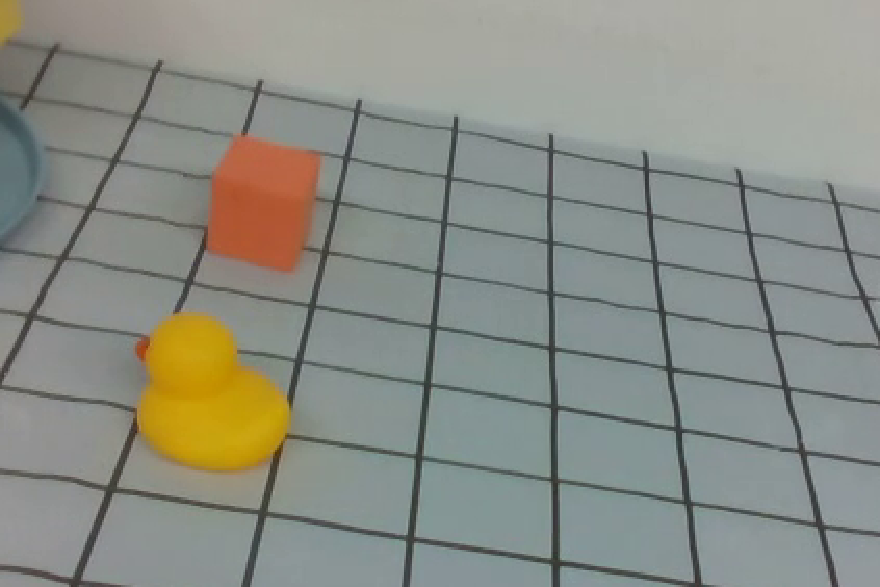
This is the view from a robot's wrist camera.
How far from the camera would you say the yellow duck at [211, 413] is? Answer in a sentence. The camera depth at the yellow duck at [211, 413] is 39.1 centimetres.
So how far is the orange block at [265, 182] from the yellow duck at [211, 413]? Answer in a sentence. The real-world distance between the orange block at [265, 182] and the yellow duck at [211, 413] is approximately 11.7 centimetres.
How wide is the orange block at [265, 182] from the gripper's point of view? Answer in a sentence. The orange block at [265, 182] has a width of 3.7 centimetres.
camera to the orange block at [265, 182] distance pls
Answer in a sentence. Seen from the camera, the orange block at [265, 182] lies at a depth of 46.7 centimetres.
Planning a pinch grasp on the yellow duck at [211, 413]: how wide is it? Answer in a sentence. In reality, the yellow duck at [211, 413] is 5.1 centimetres wide.
